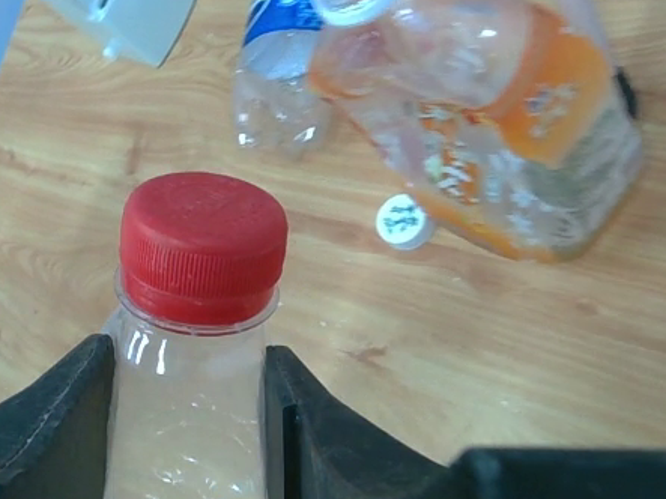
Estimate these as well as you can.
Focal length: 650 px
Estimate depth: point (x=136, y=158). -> 0.527 metres
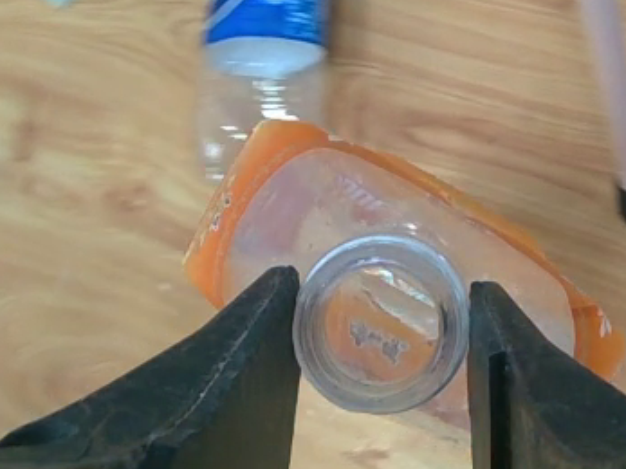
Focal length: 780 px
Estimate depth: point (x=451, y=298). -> 0.149 metres
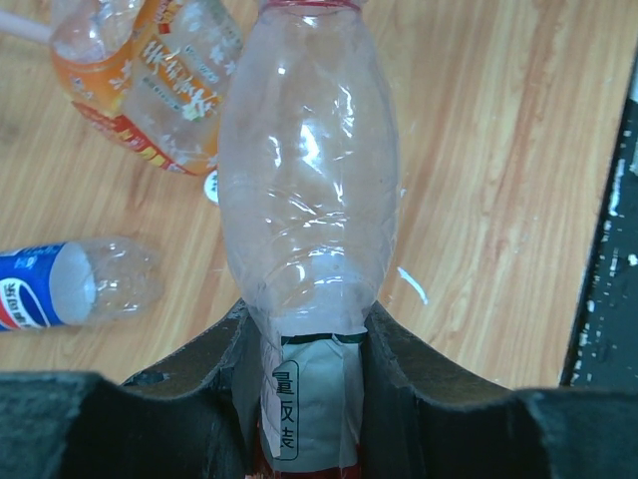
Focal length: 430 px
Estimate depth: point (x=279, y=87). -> 0.108 metres
